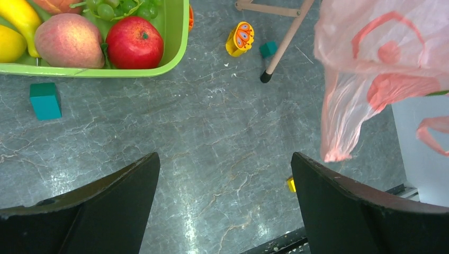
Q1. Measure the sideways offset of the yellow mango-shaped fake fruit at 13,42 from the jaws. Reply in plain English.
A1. For the fingers to line up with the yellow mango-shaped fake fruit at 13,42, the hand should shift 0.245 meters to the left.

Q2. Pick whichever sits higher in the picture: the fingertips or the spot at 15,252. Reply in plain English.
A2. The fingertips are higher in the picture.

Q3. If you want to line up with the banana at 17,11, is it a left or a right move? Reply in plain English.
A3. With respect to the fingers, the banana at 17,11 is located on the left.

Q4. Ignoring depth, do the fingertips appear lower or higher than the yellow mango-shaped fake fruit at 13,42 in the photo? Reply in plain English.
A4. In the photo, the fingertips appear lower than the yellow mango-shaped fake fruit at 13,42.

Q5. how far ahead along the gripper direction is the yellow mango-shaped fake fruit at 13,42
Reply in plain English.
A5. The forward distance from the fingertips along the tool axis to the yellow mango-shaped fake fruit at 13,42 is 0.164 meters.

